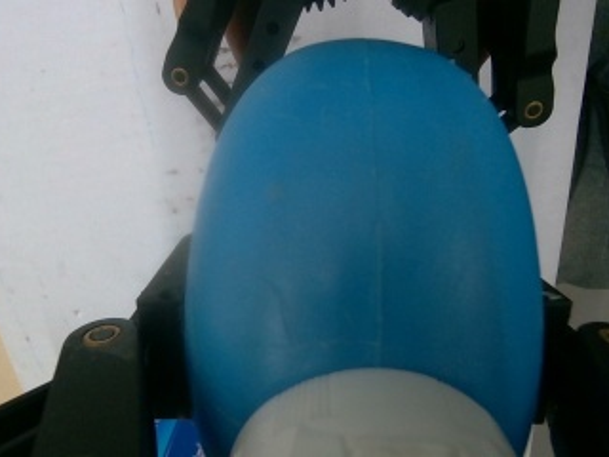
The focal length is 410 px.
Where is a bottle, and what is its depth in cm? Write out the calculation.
Pixel: (364, 238)
Edges: (191, 247), (535, 247)
Span in pixels = 535 - 191 = 344 px
Actual span ≈ 5.9 cm
Depth = focal length * actual span / span in pixels = 410 * 5.9 / 344 = 7.0 cm
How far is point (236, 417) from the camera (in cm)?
6.6
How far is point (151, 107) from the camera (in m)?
0.304
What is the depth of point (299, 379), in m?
0.062
